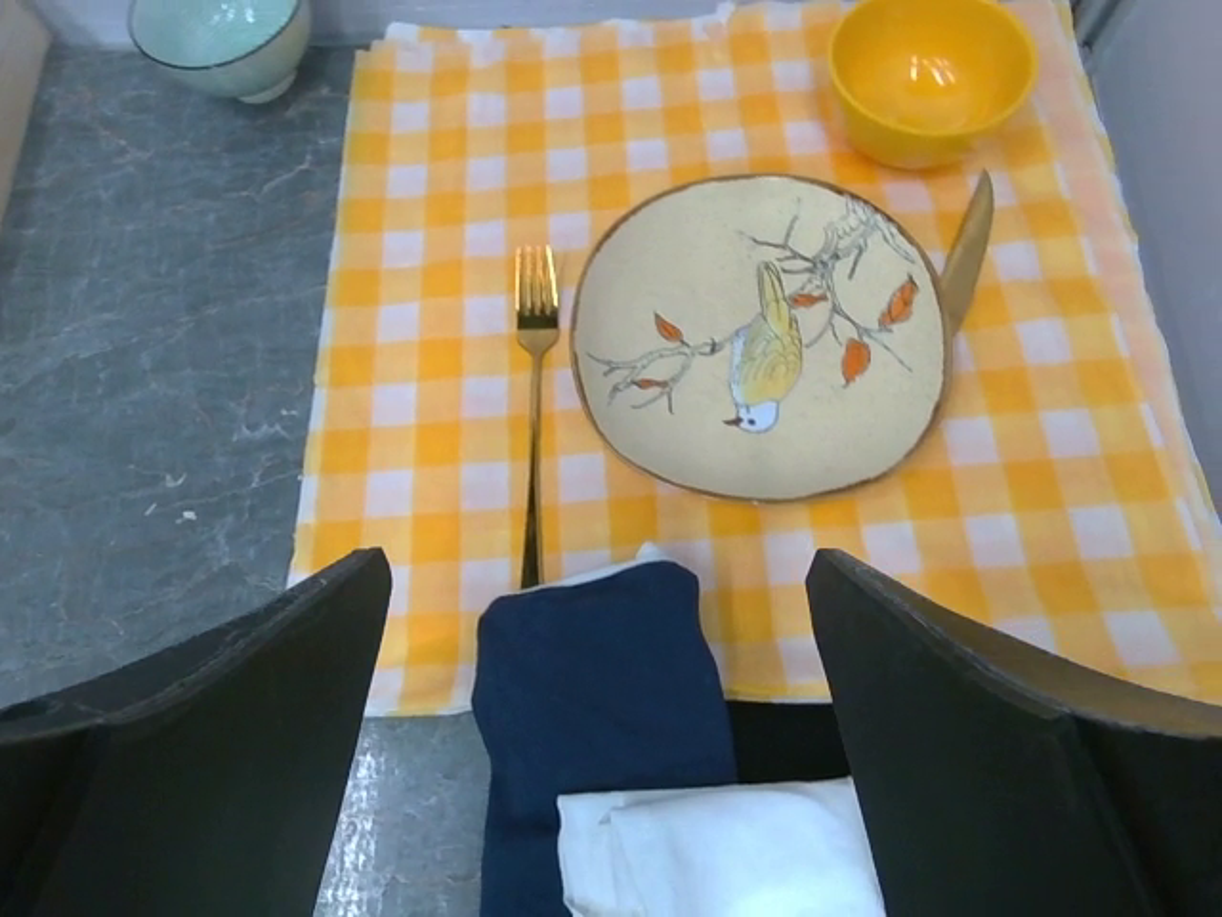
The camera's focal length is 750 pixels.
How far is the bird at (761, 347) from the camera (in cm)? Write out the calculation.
True size ≈ 3.7 cm
Edge pixels: (731, 345), (802, 350)
Size in the image = √((802 − 731)² + (350 − 345)²) = 71 px
Depth = focal length × true size ÷ size in the image = 750 × 3.7 ÷ 71 = 39.1 cm
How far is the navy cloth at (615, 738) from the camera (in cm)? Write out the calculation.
True size ≈ 10.8 cm
Edge pixels: (485, 744), (729, 733)
Size in the image = √((729 − 485)² + (744 − 733)²) = 244 px
Depth = focal length × true size ÷ size in the image = 750 × 10.8 ÷ 244 = 33.2 cm
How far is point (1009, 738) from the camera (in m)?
0.08
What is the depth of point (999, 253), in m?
0.42
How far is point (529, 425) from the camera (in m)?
0.40
